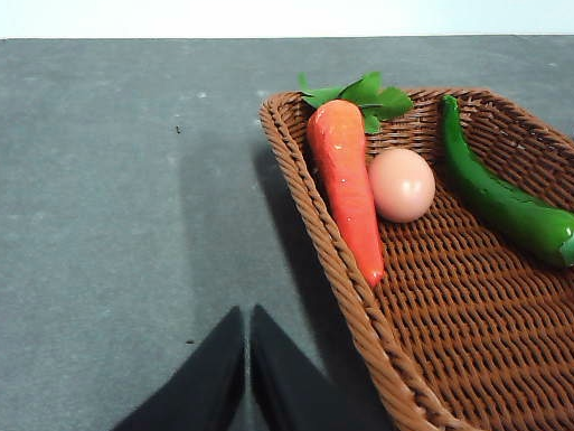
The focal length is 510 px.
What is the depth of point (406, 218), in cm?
32.2
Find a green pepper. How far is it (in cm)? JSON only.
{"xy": [508, 203], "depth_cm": 31.9}
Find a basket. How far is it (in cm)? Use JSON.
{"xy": [464, 298], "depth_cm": 28.5}
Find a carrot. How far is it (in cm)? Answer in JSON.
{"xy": [347, 186], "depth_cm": 31.2}
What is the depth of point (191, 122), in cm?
47.8
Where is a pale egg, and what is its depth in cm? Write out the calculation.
Location: (401, 184)
Edge pixels: (373, 191), (433, 178)
Size in the image = √((433 - 373)² + (191 - 178)²) = 61 px
Real size ≈ 4.1 cm
Distance = focal length · real size / size in the image = 510 · 4.1 / 61 = 34.3 cm
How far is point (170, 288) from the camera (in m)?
0.296
